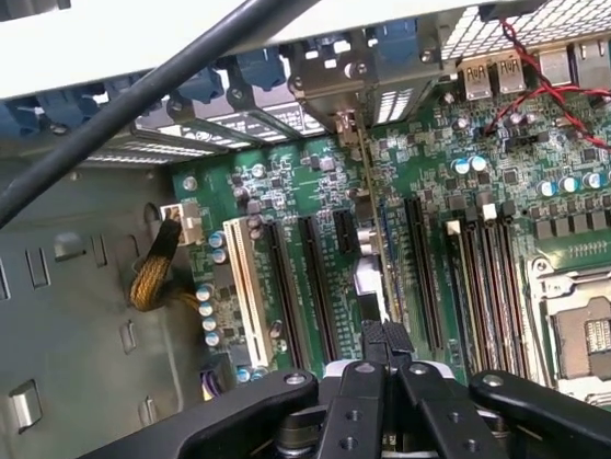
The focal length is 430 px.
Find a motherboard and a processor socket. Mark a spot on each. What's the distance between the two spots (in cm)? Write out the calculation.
Motherboard: at (533, 253), depth ≈ 24.6 cm
Processor socket: at (599, 319), depth ≈ 24.6 cm
Offset across the image ≈ 5.4 cm
Depth offset = 24.6 - 24.6 = 0.0 cm
Straight-line distance = sqrt(offset across the image^2 + depth offset^2) = sqrt(5.4^2 + 0.0^2) = 5.4 cm
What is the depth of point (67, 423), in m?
0.154
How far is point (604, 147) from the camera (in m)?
0.239
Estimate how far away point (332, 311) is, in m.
0.254
